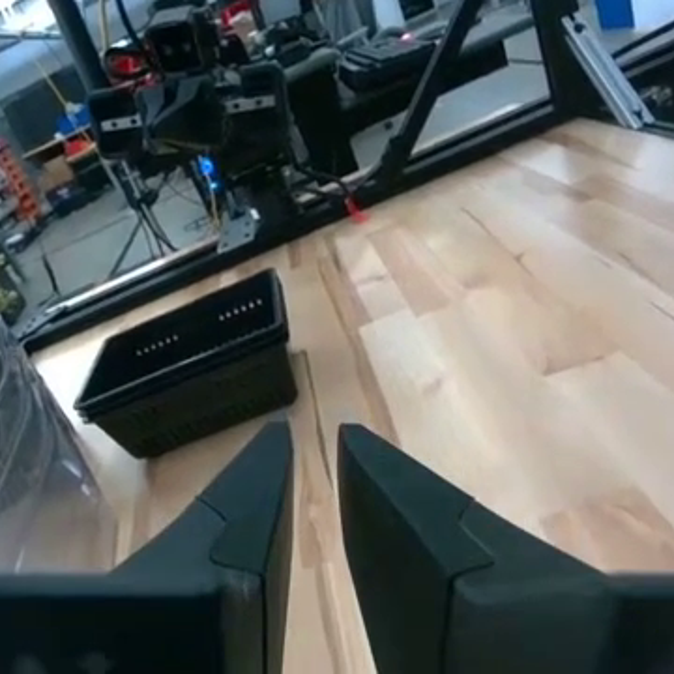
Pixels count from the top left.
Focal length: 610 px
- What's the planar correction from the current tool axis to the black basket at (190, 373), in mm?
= 58 left; 103 down
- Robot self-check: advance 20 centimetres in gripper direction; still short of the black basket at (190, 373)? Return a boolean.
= True
